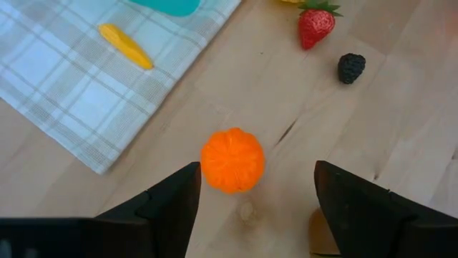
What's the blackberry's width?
around 2.1 cm
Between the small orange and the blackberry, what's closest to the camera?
the small orange
